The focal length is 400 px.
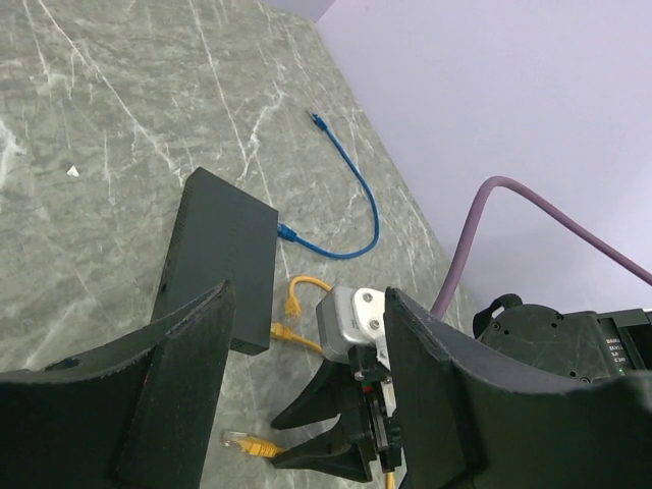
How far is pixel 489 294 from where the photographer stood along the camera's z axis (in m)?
0.797

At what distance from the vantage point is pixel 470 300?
785 millimetres

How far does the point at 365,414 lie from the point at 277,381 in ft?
0.468

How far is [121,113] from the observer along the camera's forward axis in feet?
1.235

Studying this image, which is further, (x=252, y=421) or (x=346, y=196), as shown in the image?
(x=346, y=196)

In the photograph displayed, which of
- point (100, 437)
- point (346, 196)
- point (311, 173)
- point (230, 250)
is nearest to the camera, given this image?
point (100, 437)

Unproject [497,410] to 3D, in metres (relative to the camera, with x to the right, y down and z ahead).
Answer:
(0.023, 0.022, 0.053)

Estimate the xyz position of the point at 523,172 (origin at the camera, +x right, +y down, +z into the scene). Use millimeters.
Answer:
(354, -133, 707)

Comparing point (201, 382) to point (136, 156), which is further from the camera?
point (136, 156)

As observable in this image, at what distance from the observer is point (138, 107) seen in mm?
394

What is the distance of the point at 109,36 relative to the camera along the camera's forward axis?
1.335ft

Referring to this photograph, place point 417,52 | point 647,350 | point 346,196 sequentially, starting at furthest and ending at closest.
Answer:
point 417,52
point 346,196
point 647,350

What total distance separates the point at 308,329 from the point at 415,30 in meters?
0.614

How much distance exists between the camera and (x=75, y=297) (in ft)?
0.920

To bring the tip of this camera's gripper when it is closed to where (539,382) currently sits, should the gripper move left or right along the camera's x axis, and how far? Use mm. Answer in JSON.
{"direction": "right", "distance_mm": 40}

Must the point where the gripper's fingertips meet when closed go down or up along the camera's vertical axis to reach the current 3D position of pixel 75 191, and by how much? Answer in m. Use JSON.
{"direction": "up", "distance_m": 0.062}

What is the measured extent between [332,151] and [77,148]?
387 mm

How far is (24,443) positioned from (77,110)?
371 millimetres

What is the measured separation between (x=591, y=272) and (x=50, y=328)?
779 mm

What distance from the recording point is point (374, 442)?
25.1 centimetres

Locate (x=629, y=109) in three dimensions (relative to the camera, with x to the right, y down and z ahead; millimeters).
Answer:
(470, -212, 609)

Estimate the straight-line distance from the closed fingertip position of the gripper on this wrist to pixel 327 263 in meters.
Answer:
0.356

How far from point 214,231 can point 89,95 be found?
0.169 meters

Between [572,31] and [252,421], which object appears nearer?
[252,421]

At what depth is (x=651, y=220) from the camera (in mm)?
629

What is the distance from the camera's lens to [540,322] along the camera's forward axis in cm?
22.0

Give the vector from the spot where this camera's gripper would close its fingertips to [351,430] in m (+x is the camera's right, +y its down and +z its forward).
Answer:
(0.023, 0.097, 0.098)
